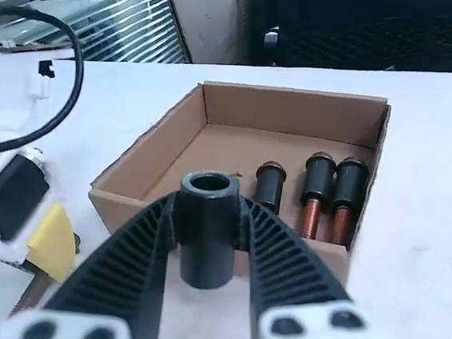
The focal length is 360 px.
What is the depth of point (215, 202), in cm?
11.0
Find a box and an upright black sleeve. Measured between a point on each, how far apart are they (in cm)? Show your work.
Box: pixel (162, 173), depth ≈ 27.4 cm
Upright black sleeve: pixel (207, 240), depth ≈ 11.6 cm
Offset across the image ≈ 4.6 cm
Depth offset = 27.4 - 11.6 = 15.8 cm
Total distance = √(offset across the image² + depth offset²) = √(4.6² + 15.8²) = 16.5 cm
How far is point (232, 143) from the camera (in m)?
0.310
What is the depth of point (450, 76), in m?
0.372
